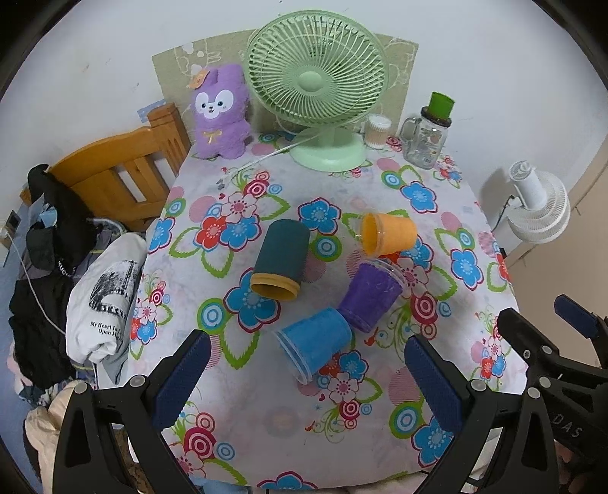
(1) How far back from the lens is the surface at (385, 360)? I need it in cm. Round it.
Solution: 29 centimeters.
(2) What margin of depth does the surface at (105, 237) have over the surface at (345, 126)? I need it in cm. Round it.
Solution: 13 centimeters.
(3) How far is the surface at (396, 83) away from the surface at (105, 237)? I need it in cm. Round it.
Solution: 108 centimeters.
(4) Work out which of the surface at (281, 462) and the surface at (199, 161) is closer to the camera.
Solution: The surface at (281, 462).
(5) What's the distance from my viewpoint to the surface at (433, 217)? I need it in cm. Round it.
Solution: 41 centimeters.
(6) how far between the surface at (345, 126) and the surface at (433, 217)
I need it in cm. Round it.
Solution: 33 centimeters.
